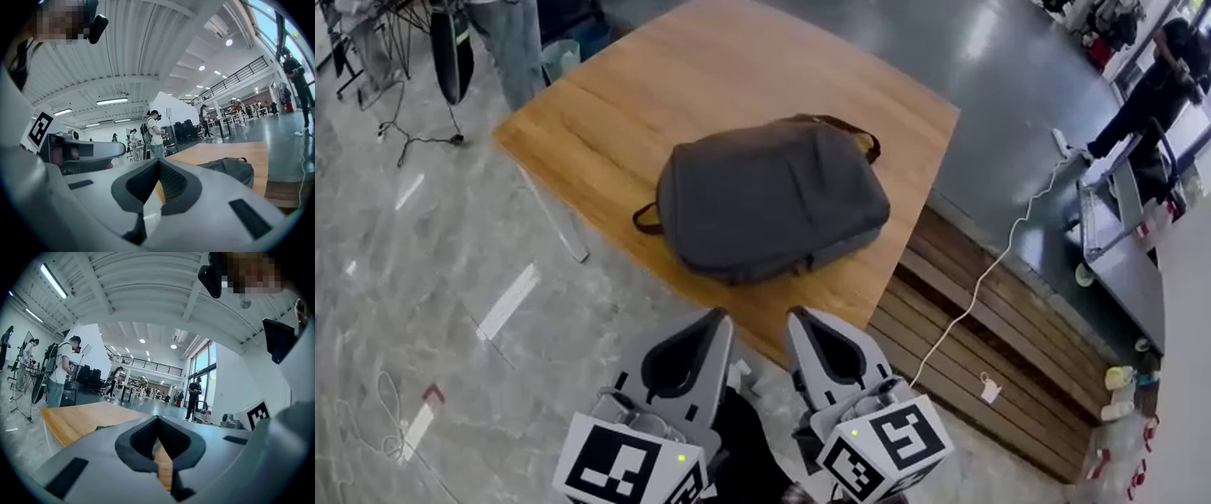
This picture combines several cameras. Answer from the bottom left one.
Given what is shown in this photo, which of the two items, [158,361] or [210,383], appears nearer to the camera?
[210,383]

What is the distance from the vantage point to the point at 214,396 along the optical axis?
2425 mm

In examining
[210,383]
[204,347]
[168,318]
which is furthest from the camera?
[204,347]

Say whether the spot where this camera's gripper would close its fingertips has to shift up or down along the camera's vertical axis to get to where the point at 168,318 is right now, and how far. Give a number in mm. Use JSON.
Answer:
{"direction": "up", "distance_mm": 1454}

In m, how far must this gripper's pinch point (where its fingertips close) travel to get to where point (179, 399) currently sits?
6.06

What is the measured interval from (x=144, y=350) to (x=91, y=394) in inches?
234.92

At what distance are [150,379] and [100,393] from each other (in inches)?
188.60

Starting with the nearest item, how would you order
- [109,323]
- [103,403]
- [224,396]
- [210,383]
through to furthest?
[103,403] < [224,396] < [210,383] < [109,323]

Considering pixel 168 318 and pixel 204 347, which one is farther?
pixel 204 347

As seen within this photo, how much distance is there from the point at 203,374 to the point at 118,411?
4764mm

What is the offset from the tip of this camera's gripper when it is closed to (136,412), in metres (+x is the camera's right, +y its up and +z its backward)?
(-0.327, -0.483, -0.974)

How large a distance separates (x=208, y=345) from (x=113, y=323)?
7789mm

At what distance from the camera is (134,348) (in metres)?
7.16

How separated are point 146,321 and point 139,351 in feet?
20.15

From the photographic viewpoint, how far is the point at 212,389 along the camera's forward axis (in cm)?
308.3

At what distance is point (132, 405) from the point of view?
3267mm

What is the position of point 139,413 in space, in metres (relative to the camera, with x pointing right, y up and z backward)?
(-0.263, -0.549, -1.080)

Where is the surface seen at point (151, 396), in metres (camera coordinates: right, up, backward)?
(-0.528, -1.709, -6.967)

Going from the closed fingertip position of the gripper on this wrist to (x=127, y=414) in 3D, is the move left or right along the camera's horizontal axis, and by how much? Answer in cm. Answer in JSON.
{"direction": "left", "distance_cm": 42.1}

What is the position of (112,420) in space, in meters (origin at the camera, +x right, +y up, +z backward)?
(-0.461, -0.441, -0.651)

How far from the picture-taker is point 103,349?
3992mm

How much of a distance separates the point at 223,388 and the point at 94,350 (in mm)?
6198

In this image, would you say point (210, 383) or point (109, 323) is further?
point (109, 323)

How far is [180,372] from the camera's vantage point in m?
6.77

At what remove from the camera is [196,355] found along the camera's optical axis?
5459 mm

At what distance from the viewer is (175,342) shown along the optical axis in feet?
20.65

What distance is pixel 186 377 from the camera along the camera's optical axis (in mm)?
5950
